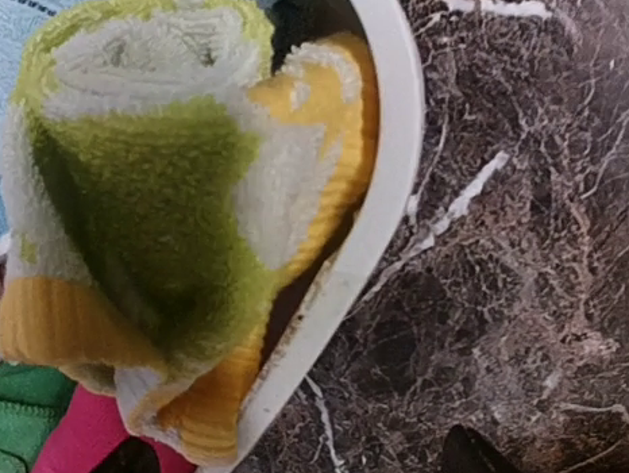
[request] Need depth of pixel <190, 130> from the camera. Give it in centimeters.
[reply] Around 7.1 cm.
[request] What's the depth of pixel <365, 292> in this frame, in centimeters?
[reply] Around 19.5 cm.
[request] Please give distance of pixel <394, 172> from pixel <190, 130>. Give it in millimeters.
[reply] Around 44 mm.
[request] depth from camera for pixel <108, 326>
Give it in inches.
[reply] Around 3.2 in.
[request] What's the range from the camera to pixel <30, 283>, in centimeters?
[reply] Around 7.0 cm.
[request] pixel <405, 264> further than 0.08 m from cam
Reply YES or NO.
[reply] YES.
